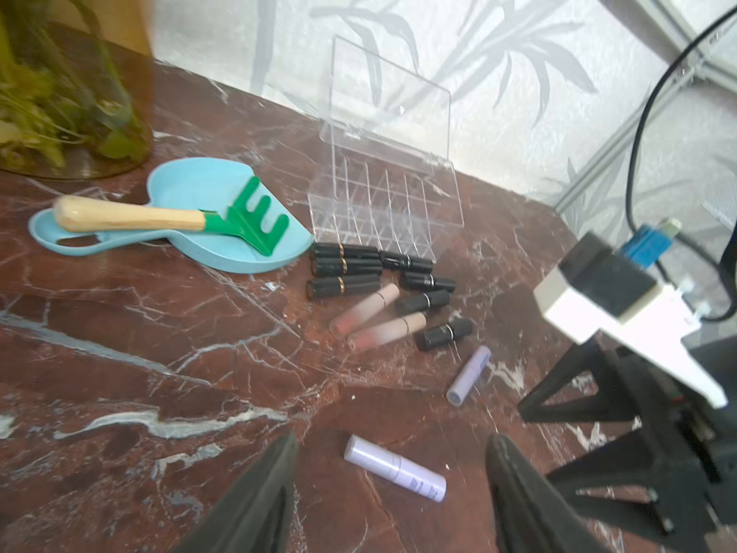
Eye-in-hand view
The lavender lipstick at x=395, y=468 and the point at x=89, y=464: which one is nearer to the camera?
Closer: the point at x=89, y=464

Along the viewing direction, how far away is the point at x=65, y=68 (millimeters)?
250 millimeters or so.

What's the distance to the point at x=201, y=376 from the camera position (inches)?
It's about 9.2 inches away.

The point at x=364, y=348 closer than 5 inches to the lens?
No

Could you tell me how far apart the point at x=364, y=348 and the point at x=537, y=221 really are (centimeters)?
That's roughly 60.6 centimeters.

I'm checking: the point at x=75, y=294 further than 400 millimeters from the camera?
No

